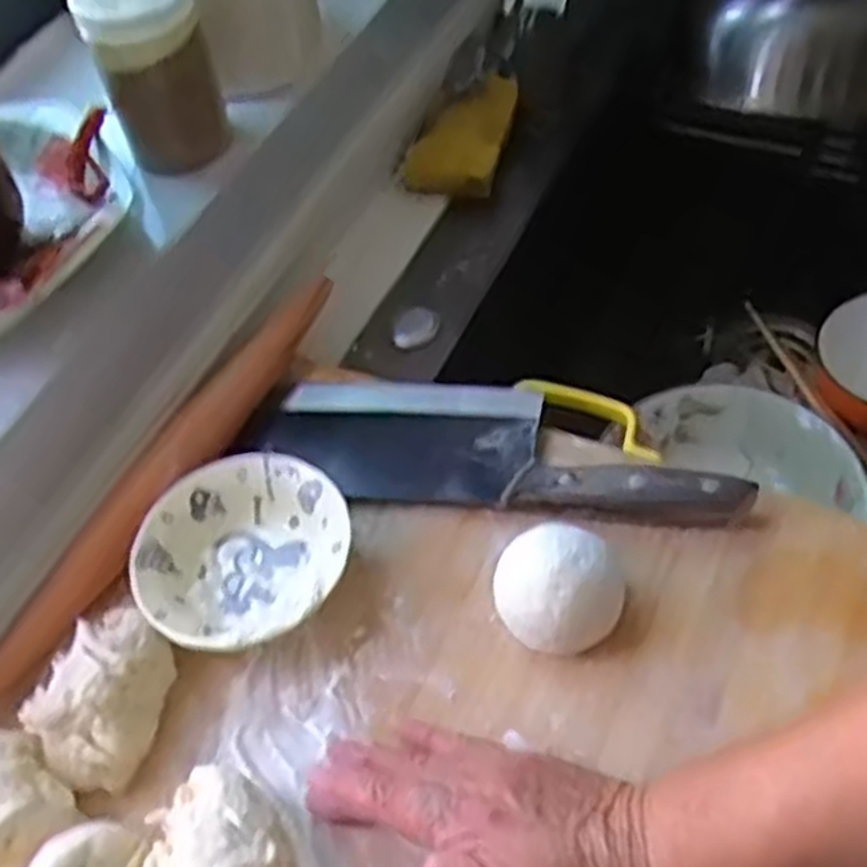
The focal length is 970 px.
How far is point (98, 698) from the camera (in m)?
0.436
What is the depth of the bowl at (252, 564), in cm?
50.3
